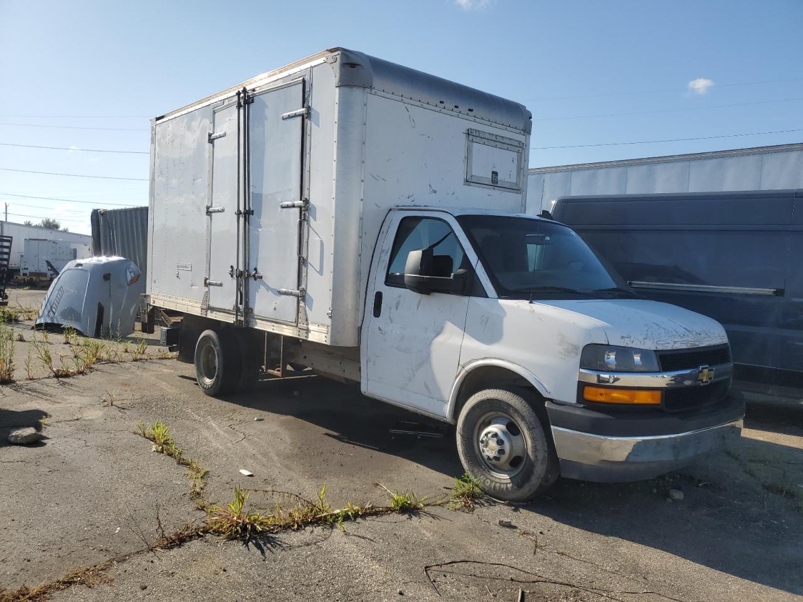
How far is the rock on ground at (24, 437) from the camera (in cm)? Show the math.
Endpoints: (7, 440), (41, 434)
Actual size ≈ 29.2 cm
Apparent size = √((41 - 7)² + (440 - 434)²) = 35 px
Focal length ≈ 610 px
Distance from the camera = focal length · actual size / apparent size = 610 · 29.2 / 35 = 508.9 cm
